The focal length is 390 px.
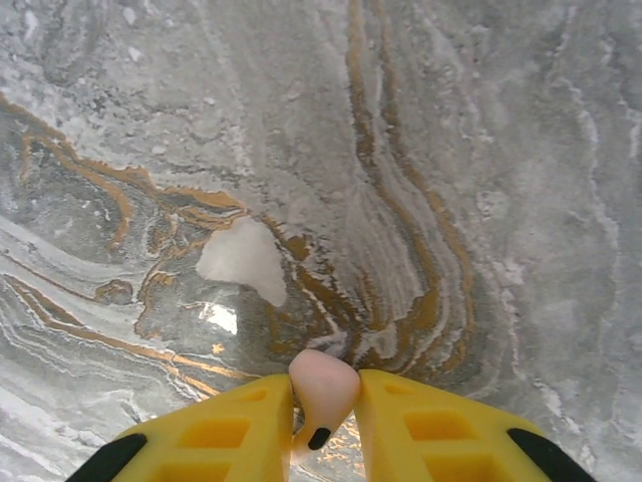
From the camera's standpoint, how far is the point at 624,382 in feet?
0.28

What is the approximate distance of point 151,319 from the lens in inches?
3.71

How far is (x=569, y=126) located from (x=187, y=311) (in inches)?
3.54

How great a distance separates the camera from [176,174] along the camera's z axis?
3.31 inches

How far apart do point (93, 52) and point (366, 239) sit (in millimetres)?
68

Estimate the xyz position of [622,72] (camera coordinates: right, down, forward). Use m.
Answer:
(0.055, -0.031, 0.071)

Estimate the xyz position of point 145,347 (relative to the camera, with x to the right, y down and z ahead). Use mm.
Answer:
(-44, 26, 97)

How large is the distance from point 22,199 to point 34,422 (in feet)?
0.21

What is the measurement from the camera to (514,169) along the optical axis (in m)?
0.08

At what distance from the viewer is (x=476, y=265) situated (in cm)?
8.3

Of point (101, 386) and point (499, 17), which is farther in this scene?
point (101, 386)

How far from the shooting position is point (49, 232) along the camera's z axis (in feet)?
0.30

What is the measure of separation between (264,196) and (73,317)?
58 mm

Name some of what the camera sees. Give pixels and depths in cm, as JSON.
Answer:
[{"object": "marble table", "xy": [471, 151], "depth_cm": 7.7}]

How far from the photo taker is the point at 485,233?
0.266 ft

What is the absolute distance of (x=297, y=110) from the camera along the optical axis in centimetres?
7.8

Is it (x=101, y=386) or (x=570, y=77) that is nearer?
(x=570, y=77)
